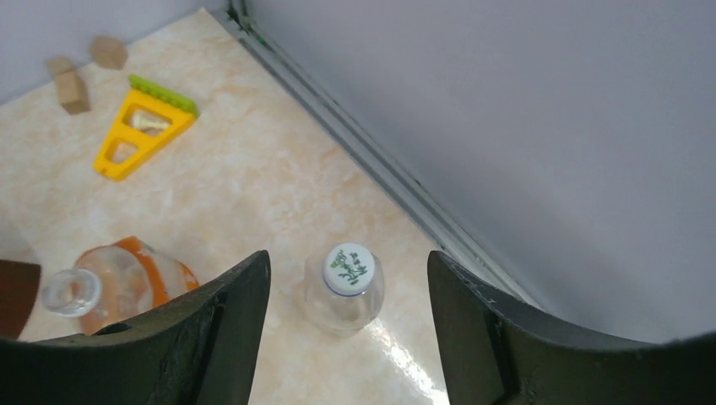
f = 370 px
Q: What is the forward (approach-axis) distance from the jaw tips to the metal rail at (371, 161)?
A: 29.9 cm.
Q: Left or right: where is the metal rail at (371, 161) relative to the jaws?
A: Right.
